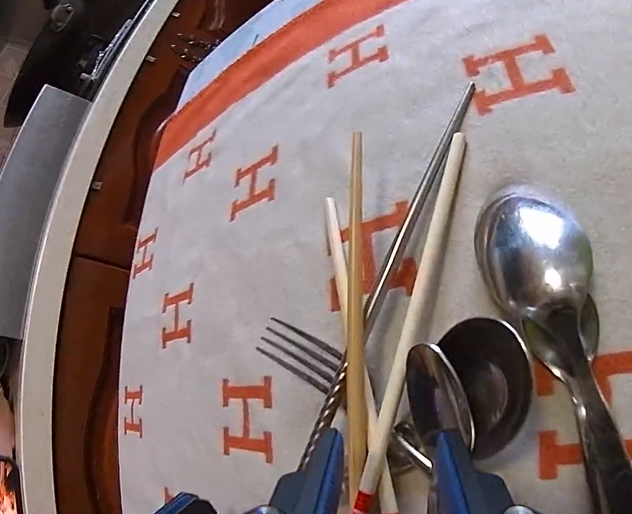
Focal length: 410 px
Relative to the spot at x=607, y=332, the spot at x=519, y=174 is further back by 4.0 centimetres.
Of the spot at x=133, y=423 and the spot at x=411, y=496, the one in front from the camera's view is the spot at x=411, y=496.
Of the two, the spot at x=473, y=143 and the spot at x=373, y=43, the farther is the spot at x=373, y=43.
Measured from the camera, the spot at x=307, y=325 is 19.4 centimetres away.
